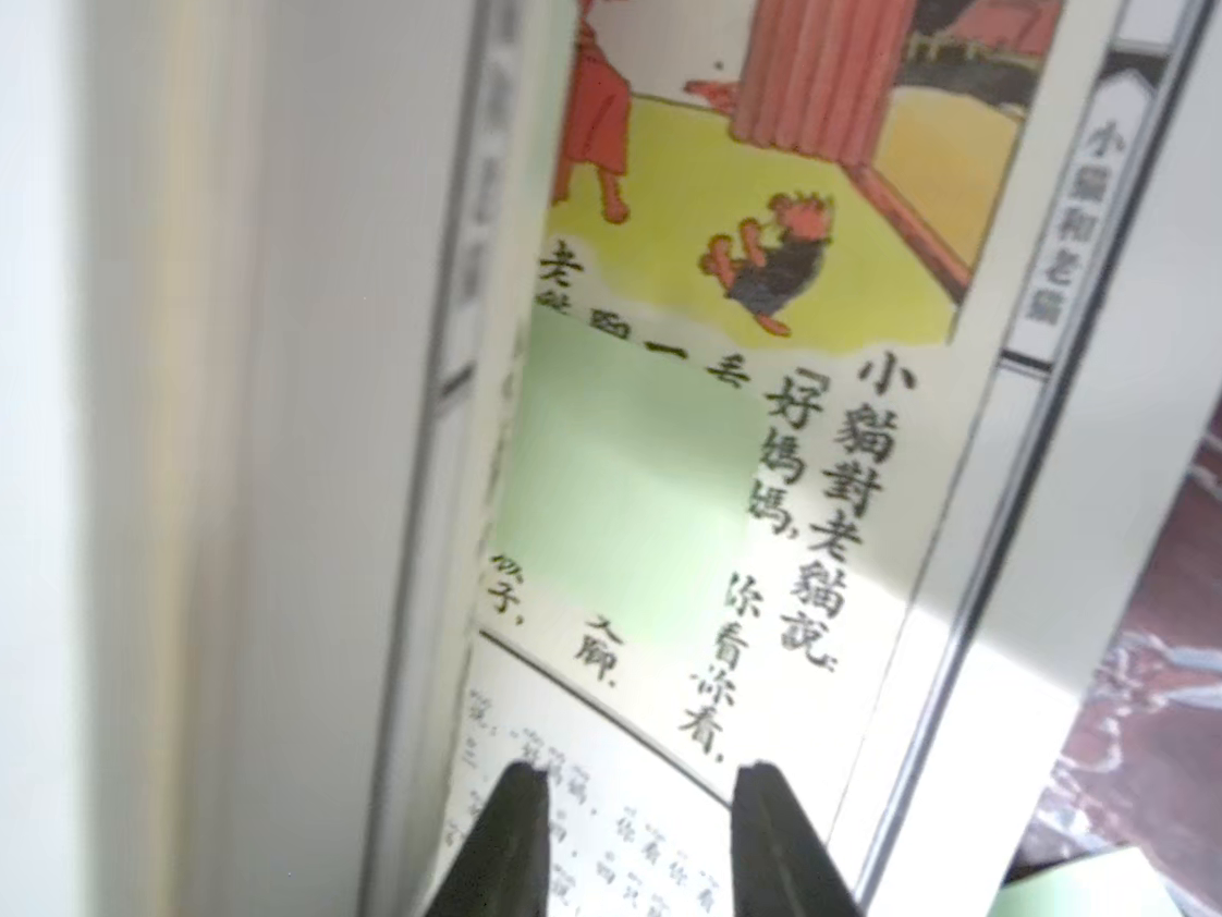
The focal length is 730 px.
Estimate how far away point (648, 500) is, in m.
0.141
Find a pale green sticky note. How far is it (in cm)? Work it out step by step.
Location: (635, 453)
Edge pixels: (606, 616), (652, 352)
Span in the image = sqrt((652 - 606)**2 + (616 - 352)**2) = 268 px
True span ~ 5.2 cm
Distance = focal length * true span / span in the image = 730 * 5.2 / 268 = 14.2 cm
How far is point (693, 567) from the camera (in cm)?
13.9
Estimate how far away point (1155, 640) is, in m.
0.106
